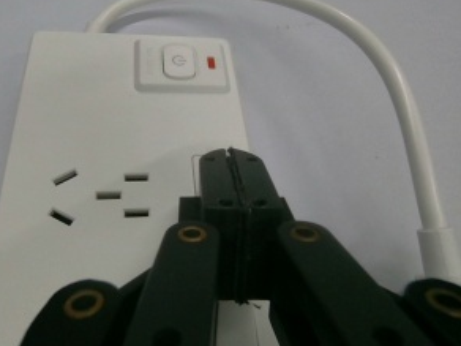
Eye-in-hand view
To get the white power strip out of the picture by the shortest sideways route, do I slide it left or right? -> Left
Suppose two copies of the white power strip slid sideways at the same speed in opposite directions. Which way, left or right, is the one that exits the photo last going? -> Right
